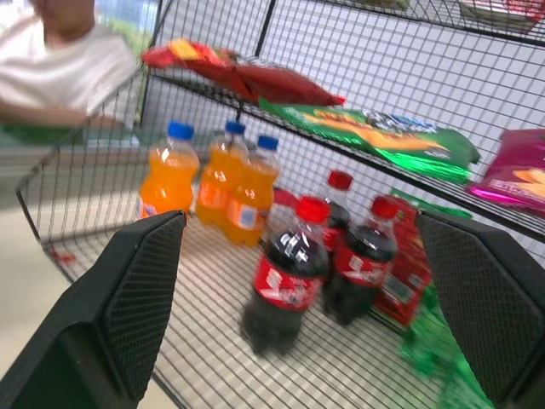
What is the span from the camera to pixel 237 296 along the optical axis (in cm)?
39.2

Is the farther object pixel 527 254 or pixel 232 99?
pixel 232 99

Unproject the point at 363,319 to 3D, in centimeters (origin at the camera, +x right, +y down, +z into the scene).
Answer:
(12.0, 14.6, 43.0)

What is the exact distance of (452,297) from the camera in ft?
0.27

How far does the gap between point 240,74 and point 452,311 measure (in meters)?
0.28

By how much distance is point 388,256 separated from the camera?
370 mm

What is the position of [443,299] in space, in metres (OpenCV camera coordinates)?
(0.045, 0.025, 0.088)

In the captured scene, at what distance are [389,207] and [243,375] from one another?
22.1 centimetres

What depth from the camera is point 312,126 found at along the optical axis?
242mm

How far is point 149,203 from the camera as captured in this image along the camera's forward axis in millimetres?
386

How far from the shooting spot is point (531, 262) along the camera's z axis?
0.07m

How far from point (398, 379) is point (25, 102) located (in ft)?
3.30

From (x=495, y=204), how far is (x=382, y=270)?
19.3cm

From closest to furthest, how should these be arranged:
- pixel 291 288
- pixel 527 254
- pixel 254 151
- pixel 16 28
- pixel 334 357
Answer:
pixel 527 254 → pixel 291 288 → pixel 334 357 → pixel 254 151 → pixel 16 28

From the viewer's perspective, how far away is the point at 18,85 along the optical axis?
0.83 m

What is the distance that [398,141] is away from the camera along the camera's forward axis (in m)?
0.26

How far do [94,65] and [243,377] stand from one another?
2.941 ft

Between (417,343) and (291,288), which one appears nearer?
(291,288)

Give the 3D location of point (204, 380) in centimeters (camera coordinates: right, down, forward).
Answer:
(-5.5, 15.0, 28.5)

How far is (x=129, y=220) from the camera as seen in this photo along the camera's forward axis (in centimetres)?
46.1

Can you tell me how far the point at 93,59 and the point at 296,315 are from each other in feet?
2.91

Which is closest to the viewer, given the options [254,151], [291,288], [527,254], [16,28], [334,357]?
[527,254]

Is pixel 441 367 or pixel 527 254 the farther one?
pixel 441 367
